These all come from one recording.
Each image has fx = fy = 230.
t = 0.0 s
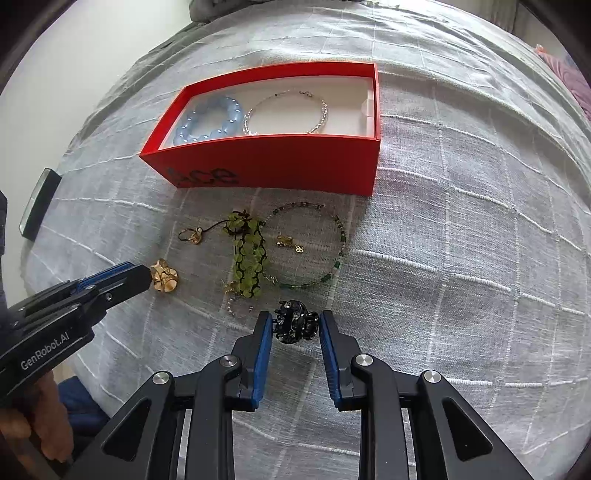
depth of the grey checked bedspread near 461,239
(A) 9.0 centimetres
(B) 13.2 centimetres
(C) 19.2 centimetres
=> B
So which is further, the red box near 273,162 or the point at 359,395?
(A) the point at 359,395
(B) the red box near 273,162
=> B
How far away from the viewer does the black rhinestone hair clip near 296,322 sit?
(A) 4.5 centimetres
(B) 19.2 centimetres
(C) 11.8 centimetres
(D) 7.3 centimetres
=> C
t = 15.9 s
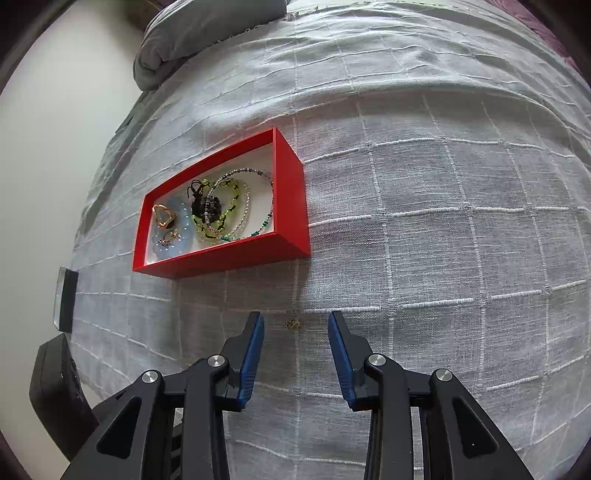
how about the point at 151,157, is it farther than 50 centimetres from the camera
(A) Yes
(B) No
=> B
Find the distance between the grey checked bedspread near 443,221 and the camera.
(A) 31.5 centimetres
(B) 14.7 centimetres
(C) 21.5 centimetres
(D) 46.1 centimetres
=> B
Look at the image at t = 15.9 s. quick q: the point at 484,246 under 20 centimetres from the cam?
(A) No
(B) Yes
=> B
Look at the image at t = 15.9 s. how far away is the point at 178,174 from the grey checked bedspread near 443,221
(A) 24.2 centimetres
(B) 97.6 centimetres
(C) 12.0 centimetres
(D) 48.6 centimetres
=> A
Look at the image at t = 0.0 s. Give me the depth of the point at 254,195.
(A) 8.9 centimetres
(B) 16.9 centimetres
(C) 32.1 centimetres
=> B
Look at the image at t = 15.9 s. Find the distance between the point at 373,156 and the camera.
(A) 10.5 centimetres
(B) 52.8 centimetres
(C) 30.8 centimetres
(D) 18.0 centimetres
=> D
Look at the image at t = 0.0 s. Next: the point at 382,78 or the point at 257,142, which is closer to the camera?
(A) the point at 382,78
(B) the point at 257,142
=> B
